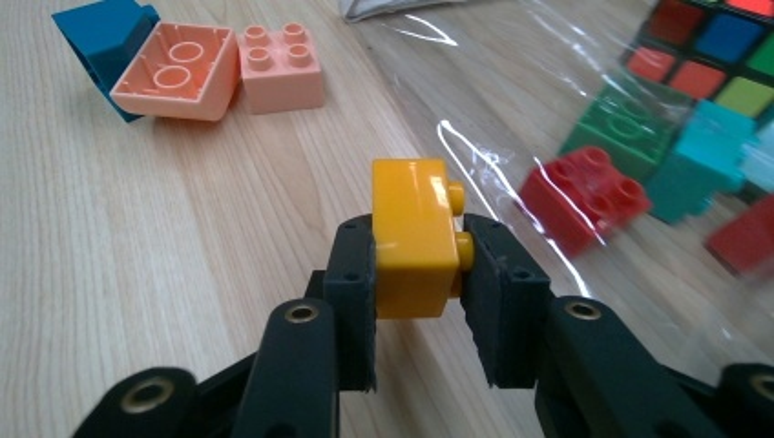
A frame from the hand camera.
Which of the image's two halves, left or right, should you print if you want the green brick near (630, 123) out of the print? left
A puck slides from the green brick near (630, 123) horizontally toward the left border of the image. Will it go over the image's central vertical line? yes
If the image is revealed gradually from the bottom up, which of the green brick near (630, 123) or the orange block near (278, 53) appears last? the orange block
